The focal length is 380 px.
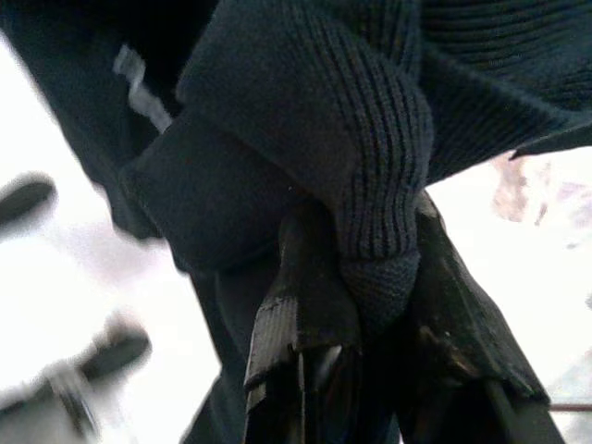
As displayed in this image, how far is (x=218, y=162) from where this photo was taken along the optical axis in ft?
0.350

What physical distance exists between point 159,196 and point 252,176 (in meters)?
0.039

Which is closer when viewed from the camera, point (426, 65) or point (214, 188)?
point (426, 65)

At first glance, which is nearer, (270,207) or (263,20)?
(263,20)

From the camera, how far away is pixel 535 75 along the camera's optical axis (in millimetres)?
64

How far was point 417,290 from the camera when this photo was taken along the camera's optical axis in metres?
0.059

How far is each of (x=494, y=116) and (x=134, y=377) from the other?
2.570ft

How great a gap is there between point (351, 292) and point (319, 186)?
20 mm

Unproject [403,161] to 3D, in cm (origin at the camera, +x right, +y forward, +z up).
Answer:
(1.6, 5.7, 0.8)

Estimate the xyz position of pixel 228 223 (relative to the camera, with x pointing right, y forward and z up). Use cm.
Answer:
(-2.1, 11.5, -0.2)

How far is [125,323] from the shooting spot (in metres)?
0.695

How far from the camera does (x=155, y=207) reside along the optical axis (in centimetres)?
12.5

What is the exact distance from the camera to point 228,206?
112 mm

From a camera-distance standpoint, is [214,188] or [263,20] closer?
[263,20]

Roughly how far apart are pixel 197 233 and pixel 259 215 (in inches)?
1.01

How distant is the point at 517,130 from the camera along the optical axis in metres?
0.066

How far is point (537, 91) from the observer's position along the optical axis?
2.55 inches

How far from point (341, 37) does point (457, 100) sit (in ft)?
0.072

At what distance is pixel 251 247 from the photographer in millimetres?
119

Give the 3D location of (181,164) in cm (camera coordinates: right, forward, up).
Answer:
(-3.6, 11.5, 1.6)
